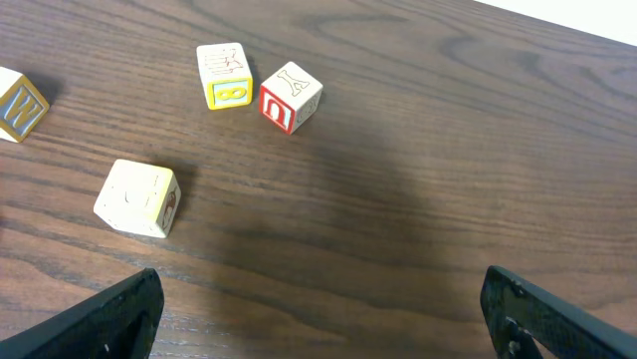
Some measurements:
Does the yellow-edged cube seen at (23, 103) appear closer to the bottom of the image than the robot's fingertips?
No.
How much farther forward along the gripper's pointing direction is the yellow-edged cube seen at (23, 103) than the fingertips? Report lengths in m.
Something like 0.11 m.
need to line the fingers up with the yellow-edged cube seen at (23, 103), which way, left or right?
Left, that's it.
